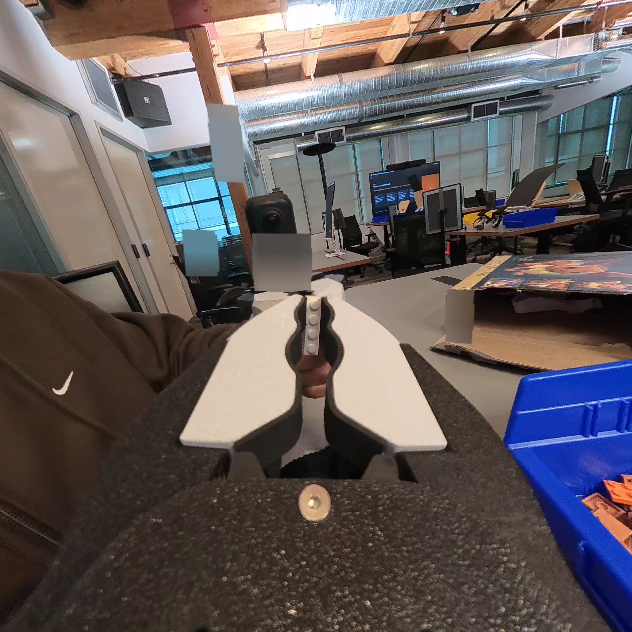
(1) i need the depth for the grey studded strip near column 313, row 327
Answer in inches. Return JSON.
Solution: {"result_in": 5.7}
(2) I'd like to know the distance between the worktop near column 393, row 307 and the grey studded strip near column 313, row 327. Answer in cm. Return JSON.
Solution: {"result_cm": 54.4}
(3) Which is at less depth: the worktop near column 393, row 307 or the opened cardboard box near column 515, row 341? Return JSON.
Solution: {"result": "opened cardboard box"}
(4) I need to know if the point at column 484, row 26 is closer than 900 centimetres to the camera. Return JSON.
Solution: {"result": true}
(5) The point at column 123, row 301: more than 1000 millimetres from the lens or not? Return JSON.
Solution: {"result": false}
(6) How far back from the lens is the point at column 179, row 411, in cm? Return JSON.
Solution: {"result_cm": 7.0}
